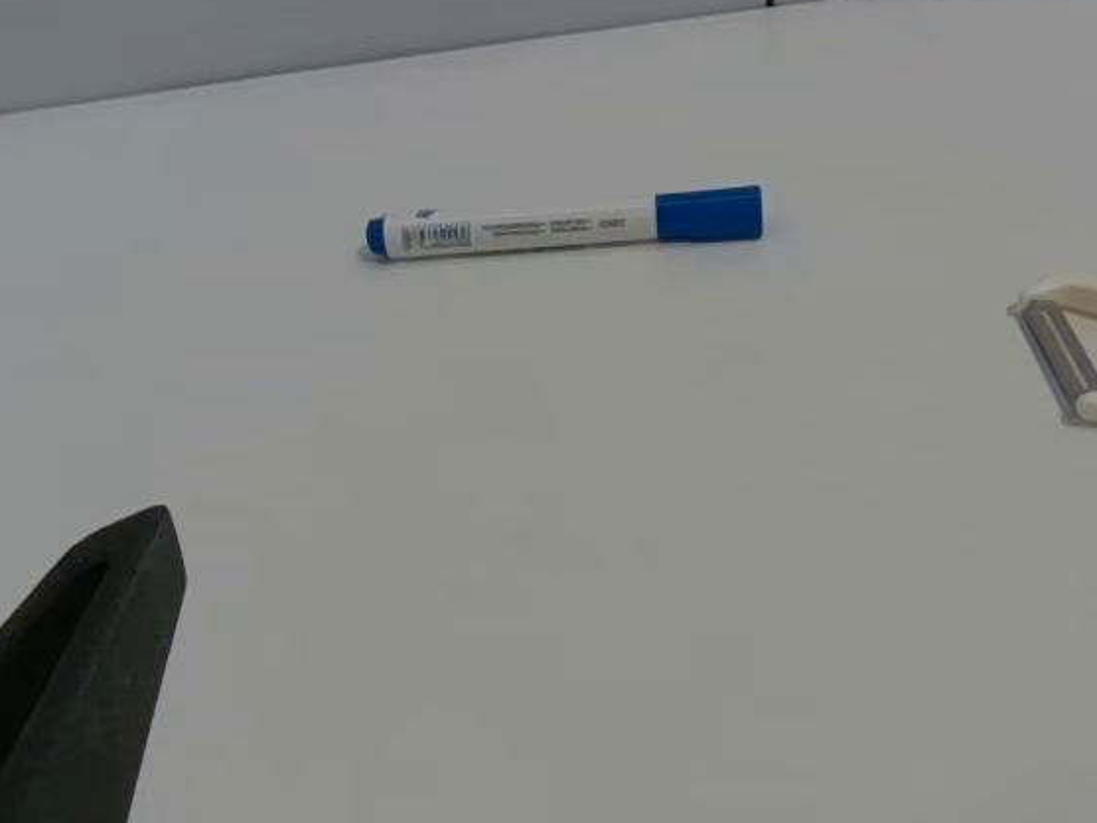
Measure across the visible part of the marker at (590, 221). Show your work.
Real size ≈ 14.6 cm
Edge pixels: (365, 235), (761, 212)
Size in the image = √((761 - 365)² + (235 - 212)²) = 397 px
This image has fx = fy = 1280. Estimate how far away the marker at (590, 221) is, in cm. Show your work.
Distance from the camera = focal length × real size / size in the image = 1280 × 14.6 / 397 = 47.1 cm
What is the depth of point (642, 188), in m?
0.50
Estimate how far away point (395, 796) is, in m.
0.31
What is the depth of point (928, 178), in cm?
48.1
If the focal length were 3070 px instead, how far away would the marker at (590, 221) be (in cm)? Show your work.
Distance from the camera = focal length × real size / size in the image = 3070 × 14.6 / 397 = 112.9 cm
